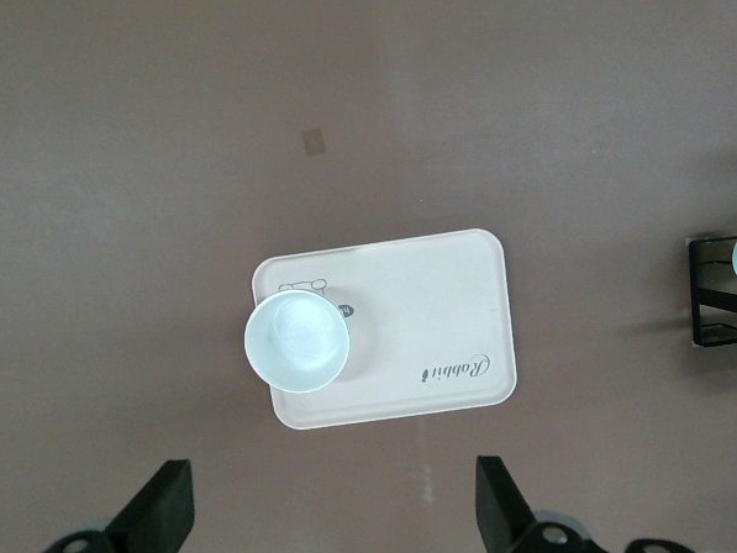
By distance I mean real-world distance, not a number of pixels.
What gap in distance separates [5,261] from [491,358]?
62.0cm

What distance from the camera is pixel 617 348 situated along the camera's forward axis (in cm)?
58.8

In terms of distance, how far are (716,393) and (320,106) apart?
1.972ft

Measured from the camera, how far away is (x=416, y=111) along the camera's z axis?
0.56 meters

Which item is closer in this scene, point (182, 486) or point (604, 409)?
point (182, 486)

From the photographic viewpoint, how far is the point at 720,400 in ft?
1.94

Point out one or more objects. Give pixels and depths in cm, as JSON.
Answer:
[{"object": "tray", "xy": [437, 317], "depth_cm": 58.7}, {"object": "bowl", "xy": [296, 342], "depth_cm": 58.0}]

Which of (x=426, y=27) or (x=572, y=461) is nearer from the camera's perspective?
(x=426, y=27)

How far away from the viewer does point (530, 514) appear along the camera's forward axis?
11.4cm

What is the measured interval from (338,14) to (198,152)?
23.0cm

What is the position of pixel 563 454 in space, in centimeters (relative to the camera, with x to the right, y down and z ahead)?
(24.9, 22.8, 60.3)

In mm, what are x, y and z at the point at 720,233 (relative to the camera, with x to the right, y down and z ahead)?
(422, -51, 571)

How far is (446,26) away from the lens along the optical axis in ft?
1.81

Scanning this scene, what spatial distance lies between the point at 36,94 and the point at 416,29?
45.8 cm

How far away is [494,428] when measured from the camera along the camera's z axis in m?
0.60

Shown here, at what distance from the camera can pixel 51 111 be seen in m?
0.57

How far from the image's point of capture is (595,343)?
0.59m
